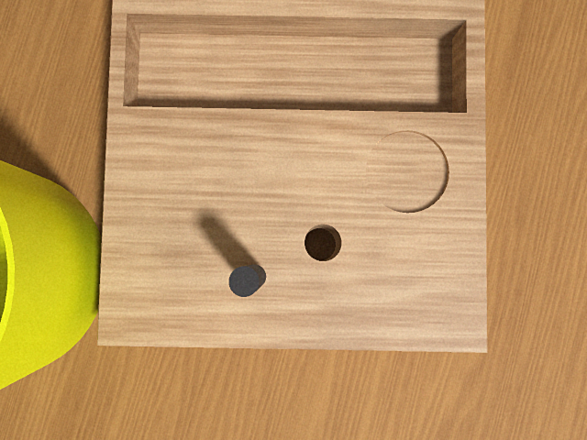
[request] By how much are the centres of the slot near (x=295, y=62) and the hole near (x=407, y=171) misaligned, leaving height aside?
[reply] About 3.2in
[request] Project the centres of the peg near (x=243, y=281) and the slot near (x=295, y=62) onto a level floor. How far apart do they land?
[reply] About 4.4in
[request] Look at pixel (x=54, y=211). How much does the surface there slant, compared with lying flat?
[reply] About 88°
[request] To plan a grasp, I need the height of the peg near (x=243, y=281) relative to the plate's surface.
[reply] About 2.2in
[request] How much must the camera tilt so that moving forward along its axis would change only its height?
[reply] About 4°
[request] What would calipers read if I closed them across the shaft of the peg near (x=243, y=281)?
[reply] About 0.5in
